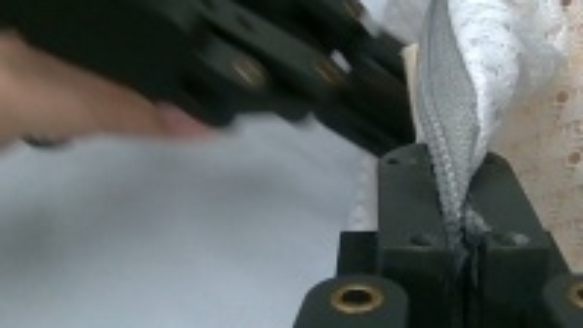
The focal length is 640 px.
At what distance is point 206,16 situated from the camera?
0.155 metres

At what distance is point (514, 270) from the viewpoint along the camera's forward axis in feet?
0.244

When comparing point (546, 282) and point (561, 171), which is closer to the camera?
point (546, 282)

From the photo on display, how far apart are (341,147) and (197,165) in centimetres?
6.2

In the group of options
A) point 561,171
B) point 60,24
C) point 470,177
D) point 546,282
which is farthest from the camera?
point 60,24

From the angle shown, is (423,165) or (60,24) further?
(60,24)

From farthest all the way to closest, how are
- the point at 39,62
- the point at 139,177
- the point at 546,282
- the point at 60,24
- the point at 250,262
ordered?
the point at 139,177 > the point at 250,262 > the point at 39,62 > the point at 60,24 > the point at 546,282

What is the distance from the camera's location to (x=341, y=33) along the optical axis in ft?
0.591

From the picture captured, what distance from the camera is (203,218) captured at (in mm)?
253

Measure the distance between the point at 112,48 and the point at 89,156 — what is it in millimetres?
145

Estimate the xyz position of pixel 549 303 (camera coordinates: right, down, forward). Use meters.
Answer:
(0.029, 0.016, 0.067)

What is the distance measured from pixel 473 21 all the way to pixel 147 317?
179mm

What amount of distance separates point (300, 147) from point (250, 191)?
0.025m

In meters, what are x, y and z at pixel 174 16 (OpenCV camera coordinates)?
(-0.025, -0.033, 0.150)

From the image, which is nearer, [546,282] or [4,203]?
[546,282]

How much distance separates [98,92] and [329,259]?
9.1cm

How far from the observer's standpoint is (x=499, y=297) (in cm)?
7.5

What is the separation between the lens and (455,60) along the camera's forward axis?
4.16 inches

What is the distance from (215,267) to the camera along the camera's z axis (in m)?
0.239

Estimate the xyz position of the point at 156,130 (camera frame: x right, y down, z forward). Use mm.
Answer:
(-36, -9, 187)

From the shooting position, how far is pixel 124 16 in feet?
0.497

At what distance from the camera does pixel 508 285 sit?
75 mm

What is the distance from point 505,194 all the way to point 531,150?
0.183 feet
